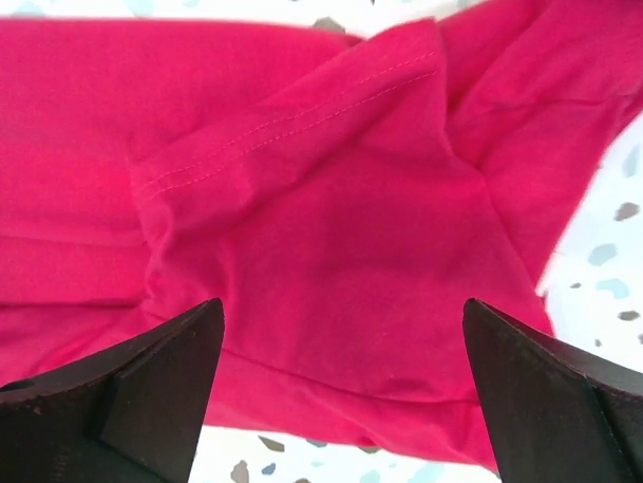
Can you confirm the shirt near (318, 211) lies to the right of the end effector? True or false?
false

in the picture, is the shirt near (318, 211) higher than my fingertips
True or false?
True.

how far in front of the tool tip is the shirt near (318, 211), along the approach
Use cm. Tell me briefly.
6.1 cm more.

